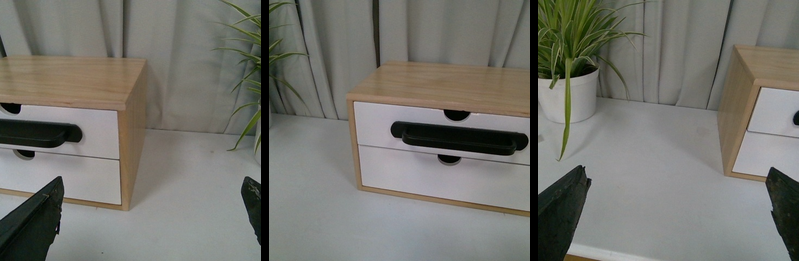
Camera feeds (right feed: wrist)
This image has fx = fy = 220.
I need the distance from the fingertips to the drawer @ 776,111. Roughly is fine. Estimated at 316 millimeters.
